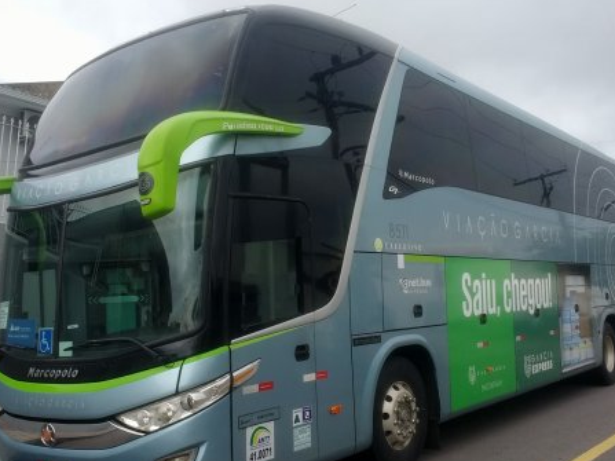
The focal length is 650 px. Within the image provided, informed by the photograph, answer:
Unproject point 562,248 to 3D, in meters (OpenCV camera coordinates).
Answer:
(3.68, 0.26, 9.39)

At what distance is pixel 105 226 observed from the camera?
461cm

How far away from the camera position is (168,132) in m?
3.73

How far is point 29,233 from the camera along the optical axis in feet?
17.2

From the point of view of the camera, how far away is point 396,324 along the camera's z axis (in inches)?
231

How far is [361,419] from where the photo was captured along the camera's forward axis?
5.25 metres

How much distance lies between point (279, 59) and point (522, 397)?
24.2 ft

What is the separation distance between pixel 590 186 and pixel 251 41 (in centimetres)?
792

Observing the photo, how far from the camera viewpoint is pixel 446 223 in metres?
6.72

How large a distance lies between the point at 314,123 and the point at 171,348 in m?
2.18

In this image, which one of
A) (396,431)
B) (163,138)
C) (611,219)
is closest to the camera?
(163,138)

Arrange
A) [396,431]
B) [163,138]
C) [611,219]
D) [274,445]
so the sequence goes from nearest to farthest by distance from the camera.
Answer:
1. [163,138]
2. [274,445]
3. [396,431]
4. [611,219]

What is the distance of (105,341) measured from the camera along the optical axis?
4.32m

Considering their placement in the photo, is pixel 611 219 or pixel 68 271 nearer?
pixel 68 271

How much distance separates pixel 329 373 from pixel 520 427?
401 centimetres

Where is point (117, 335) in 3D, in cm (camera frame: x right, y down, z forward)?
(-125, 69, 431)

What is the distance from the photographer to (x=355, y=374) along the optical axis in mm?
5279

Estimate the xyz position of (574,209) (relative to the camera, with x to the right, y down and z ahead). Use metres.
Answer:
(4.13, -0.32, 10.07)

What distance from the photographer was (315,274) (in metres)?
5.01

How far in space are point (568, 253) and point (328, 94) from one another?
5775 millimetres

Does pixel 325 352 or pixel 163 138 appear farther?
pixel 325 352

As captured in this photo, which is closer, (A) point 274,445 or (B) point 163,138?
(B) point 163,138

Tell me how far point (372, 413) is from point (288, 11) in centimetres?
334
